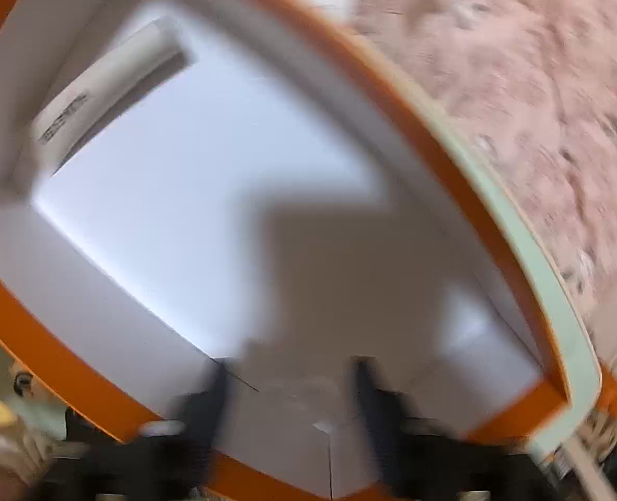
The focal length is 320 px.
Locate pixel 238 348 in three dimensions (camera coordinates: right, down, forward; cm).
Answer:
(-3.4, 4.8, 14.9)

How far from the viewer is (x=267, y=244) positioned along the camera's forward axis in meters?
0.133

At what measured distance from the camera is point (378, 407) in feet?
0.262

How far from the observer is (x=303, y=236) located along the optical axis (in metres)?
0.133

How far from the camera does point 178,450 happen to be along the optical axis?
6.2 centimetres

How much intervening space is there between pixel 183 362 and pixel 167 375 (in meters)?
0.011

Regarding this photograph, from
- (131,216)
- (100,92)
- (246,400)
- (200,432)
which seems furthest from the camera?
(246,400)

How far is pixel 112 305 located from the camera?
0.131 metres

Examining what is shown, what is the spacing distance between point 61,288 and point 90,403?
2.21 inches

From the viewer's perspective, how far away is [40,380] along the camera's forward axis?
84 mm

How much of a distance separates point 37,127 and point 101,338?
10.1 centimetres

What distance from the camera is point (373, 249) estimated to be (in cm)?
13.6

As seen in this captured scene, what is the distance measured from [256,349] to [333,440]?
0.249 ft

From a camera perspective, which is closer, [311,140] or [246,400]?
[311,140]

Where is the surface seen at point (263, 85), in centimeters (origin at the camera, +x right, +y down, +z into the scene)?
(-1.7, -6.5, 11.3)

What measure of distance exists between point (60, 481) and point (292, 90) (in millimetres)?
145

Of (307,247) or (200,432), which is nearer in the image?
(200,432)

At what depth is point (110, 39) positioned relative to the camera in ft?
0.316

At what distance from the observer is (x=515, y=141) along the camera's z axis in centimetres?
30.9

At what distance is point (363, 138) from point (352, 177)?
0.017 metres

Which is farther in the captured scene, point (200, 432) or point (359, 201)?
point (359, 201)

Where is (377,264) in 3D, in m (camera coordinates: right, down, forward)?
(0.030, 0.006, 0.138)

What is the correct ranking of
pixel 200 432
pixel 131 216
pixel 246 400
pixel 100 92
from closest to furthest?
pixel 200 432, pixel 100 92, pixel 131 216, pixel 246 400
